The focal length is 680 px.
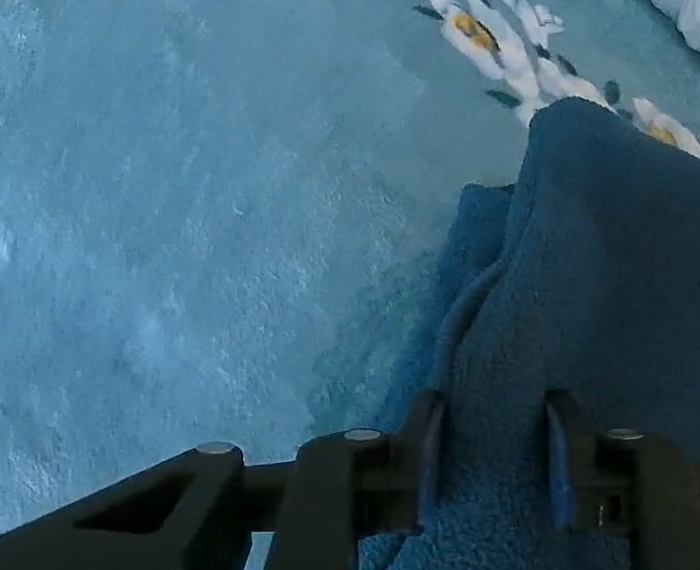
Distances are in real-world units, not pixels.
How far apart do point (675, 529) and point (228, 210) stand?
16.9 cm

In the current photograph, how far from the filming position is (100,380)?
172mm

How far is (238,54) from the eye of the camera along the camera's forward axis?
23.3 cm

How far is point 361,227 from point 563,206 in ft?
0.243

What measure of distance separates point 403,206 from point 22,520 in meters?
0.167

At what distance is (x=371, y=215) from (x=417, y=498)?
5.77 inches

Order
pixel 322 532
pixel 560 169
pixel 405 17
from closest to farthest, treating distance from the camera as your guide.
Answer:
pixel 322 532, pixel 560 169, pixel 405 17

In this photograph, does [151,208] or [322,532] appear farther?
[151,208]

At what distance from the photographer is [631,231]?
18.5 cm

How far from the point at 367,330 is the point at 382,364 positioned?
12 millimetres

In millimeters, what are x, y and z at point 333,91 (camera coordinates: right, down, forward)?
(-8, -72, 250)

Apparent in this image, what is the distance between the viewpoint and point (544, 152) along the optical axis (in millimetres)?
196

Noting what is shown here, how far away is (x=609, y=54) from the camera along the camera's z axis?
0.362 m

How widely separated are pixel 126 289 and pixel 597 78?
279 mm

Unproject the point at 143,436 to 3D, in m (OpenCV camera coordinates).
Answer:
(-0.056, 0.040, 0.173)

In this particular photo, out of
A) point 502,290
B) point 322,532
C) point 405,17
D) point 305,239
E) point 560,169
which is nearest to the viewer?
point 322,532

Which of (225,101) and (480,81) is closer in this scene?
(225,101)

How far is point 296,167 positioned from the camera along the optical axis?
22.9 cm

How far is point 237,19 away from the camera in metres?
0.238

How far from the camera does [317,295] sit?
0.215m

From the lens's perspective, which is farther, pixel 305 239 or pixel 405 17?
pixel 405 17

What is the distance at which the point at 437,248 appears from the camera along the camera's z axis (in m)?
0.246

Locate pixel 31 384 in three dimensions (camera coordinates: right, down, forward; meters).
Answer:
(-0.084, 0.026, 0.162)
